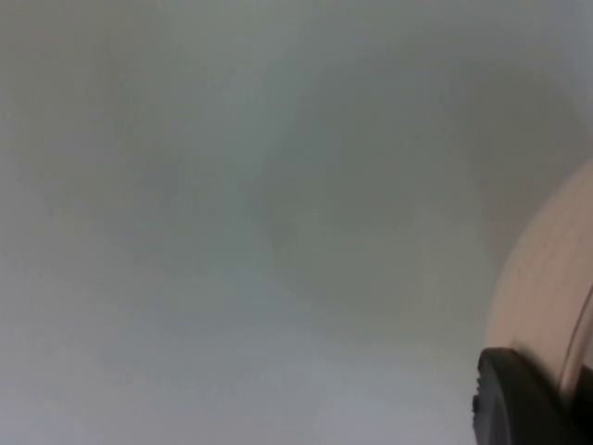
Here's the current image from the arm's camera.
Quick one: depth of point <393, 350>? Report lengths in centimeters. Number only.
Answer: 23.1
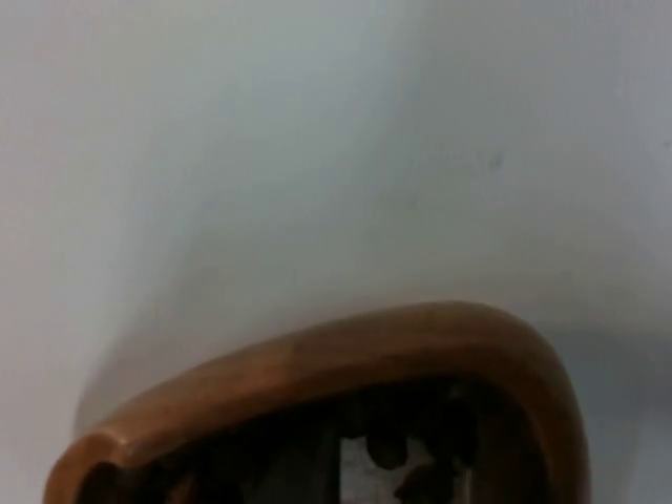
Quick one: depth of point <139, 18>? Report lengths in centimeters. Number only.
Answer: 12.1
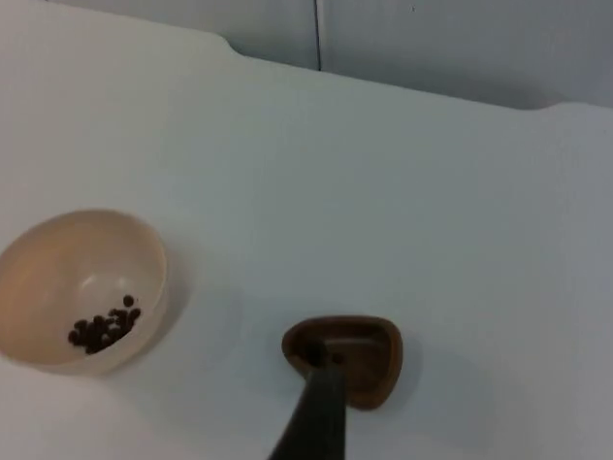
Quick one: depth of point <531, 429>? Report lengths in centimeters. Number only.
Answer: 43.1
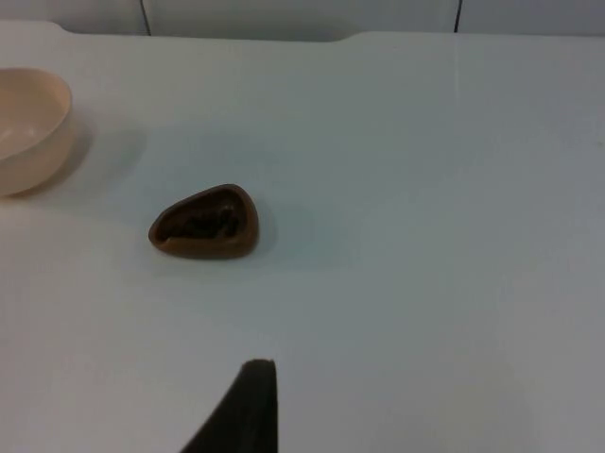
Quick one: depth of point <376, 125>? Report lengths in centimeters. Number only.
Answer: 61.0
